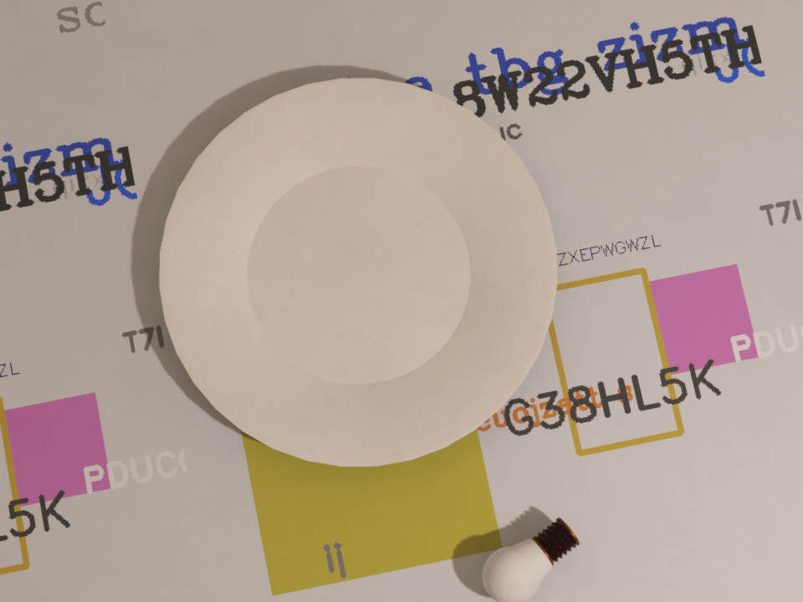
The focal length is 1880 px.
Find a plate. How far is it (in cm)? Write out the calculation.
Location: (358, 272)
Edge pixels: (160, 272), (556, 272)
Span in the image = 556 - 160 = 396 px
True span: about 19.2 cm
Depth = focal length * true span / span in the image = 1880 * 19.2 / 396 = 91.2 cm
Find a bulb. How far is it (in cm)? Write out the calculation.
Location: (526, 563)
Edge pixels: (490, 596), (564, 522)
Span in the image = sqrt((564 - 490)^2 + (596 - 522)^2) = 105 px
True span: about 4.9 cm
Depth = focal length * true span / span in the image = 1880 * 4.9 / 105 = 87.7 cm
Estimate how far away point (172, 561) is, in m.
0.899
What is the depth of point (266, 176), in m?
0.928
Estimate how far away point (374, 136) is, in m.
0.931
